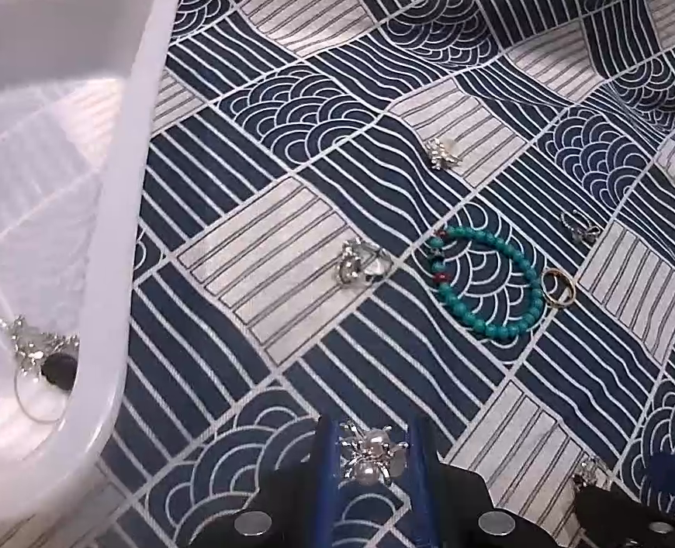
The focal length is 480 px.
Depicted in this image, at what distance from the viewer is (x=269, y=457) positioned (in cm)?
16.8

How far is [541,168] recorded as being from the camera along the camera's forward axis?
285mm

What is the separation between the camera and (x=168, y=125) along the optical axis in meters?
0.250

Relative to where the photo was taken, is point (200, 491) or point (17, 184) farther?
point (17, 184)

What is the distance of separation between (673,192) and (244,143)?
0.300m

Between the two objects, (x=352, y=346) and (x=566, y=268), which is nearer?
(x=352, y=346)

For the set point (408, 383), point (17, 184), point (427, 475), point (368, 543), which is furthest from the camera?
point (17, 184)

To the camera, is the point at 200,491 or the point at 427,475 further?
the point at 200,491

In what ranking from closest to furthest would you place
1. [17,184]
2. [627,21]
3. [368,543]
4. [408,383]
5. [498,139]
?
[368,543] → [408,383] → [17,184] → [498,139] → [627,21]

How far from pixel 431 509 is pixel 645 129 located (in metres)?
0.387

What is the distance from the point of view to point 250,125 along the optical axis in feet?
0.846

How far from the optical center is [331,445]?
0.360 feet

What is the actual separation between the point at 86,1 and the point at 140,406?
0.773ft

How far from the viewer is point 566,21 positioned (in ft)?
1.038

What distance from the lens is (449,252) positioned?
233 millimetres

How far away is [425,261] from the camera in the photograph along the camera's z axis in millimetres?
224

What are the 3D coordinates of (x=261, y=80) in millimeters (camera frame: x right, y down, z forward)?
(-48, -121, 280)

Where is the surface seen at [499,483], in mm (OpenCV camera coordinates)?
(66, 85, 175)

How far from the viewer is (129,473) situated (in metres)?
0.155

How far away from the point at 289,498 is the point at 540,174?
26.2cm

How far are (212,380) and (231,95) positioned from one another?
17.4cm

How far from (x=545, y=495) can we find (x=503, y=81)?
291mm

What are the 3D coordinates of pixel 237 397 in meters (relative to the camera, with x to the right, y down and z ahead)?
(-0.039, 0.047, 0.178)
